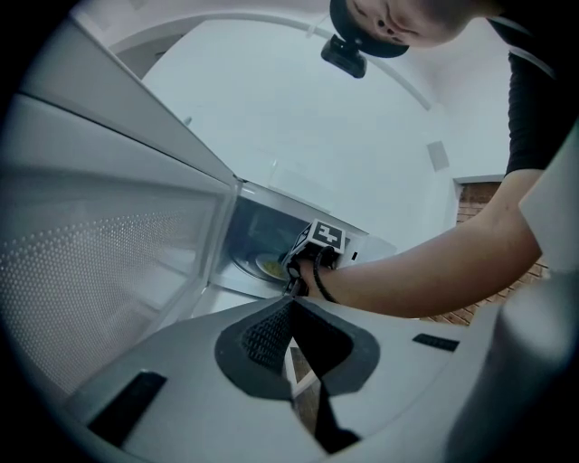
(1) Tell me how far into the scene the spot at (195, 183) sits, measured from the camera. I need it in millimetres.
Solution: I'd estimate 104mm.
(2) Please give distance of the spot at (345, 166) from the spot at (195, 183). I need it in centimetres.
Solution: roughly 70cm
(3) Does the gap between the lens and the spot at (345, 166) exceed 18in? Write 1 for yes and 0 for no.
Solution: 1
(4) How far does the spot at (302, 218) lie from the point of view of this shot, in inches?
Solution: 11in from the camera.
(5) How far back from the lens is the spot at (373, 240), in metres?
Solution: Its depth is about 0.31m.
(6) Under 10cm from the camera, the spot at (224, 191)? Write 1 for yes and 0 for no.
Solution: 0
